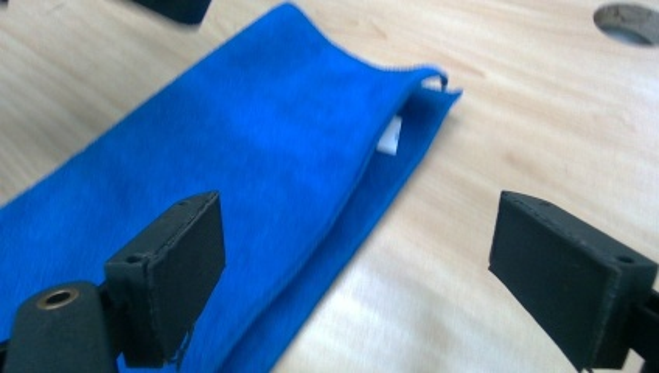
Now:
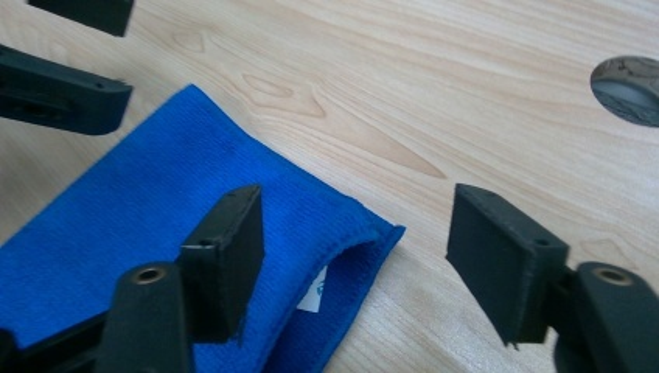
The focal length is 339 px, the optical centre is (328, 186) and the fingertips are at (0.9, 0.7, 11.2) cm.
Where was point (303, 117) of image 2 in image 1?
[368, 39]
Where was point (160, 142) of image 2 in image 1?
[253, 47]
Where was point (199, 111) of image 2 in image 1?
[291, 21]
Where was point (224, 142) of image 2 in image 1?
[311, 45]
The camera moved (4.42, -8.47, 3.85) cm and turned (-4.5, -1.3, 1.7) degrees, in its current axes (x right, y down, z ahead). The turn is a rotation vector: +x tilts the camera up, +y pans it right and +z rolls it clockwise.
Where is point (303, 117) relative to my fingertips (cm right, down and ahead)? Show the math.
Same point in image 1: (368, 39)
Lens distortion: small
Corrected for the turn = (368, 39) rotated by (4.5, 1.3, -1.7) degrees = (373, 4)
Disparity in y = 4 − 117 = -113 px
Pixels from centre = 4 − 186 = -182 px
Depth = (focal length × move down − pixels from centre × move ahead) / disparity = (339 × (-8.47) − (-182) × 3.85) / (-113) = (-2871.33 − (-700.7)) / (-113) = -2170.63 / (-113) = 19.2 cm
Right of the camera = (x − centre x) × depth / focal length = (303 − 328) × 19.2 / 339 = -1.4 cm
Down from the camera = (y − centre y) × depth / focal length = (117 − 186) × 19.2 / 339 = -3.9 cm
From the fingertips = (right, down, depth) − fingertips = (-1.4, -3.9, 19.2) − (0.9, 0.7, 11.2) = (-2.3, -4.6, 8.0) cm
Would closing now pinch that exact spot? no
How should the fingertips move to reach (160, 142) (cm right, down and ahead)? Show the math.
Same point in image 1: (253, 47)
Lens distortion: small
Corrected for the turn = (253, 47) rotated by (4.5, 1.3, -1.7) degrees = (254, 18)
Disparity in y = 18 − 142 = -124 px
Pixels from centre = 18 − 186 = -168 px
Depth = (focal length × move down − pixels from centre × move ahead) / disparity = (339 × (-8.47) − (-168) × 3.85) / (-124) = (-2871.33 − (-646.8)) / (-124) = -2224.53 / (-124) = 17.9 cm
Right of the camera = (x − centre x) × depth / focal length = (160 − 328) × 17.9 / 339 = -8.9 cm
Down from the camera = (y − centre y) × depth / focal length = (142 − 186) × 17.9 / 339 = -2.3 cm
From the fingertips = (right, down, depth) − fingertips = (-8.9, -2.3, 17.9) − (0.9, 0.7, 11.2) = (-9.8, -3.0, 6.7) cm
Would closing now pinch that exact spot? no
